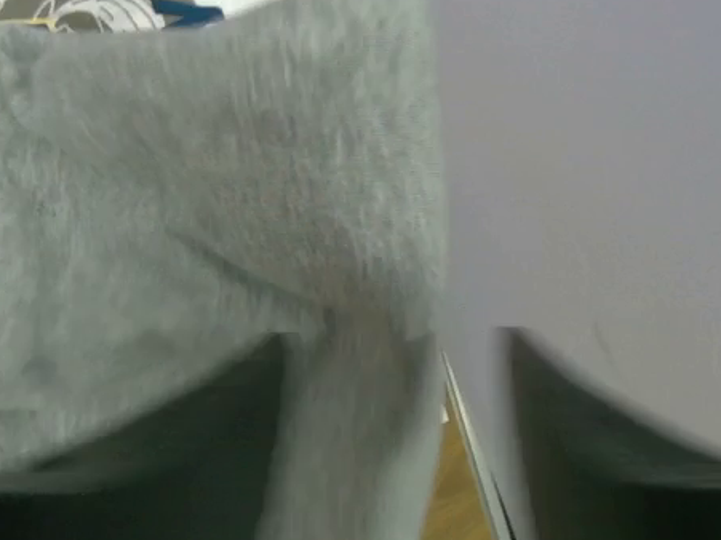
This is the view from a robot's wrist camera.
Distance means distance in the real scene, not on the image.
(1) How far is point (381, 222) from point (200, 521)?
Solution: 80mm.
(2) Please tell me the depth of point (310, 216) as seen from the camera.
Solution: 157mm.
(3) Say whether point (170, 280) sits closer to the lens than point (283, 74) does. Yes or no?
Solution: No.
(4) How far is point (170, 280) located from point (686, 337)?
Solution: 231mm.
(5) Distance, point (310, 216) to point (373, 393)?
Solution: 46mm.
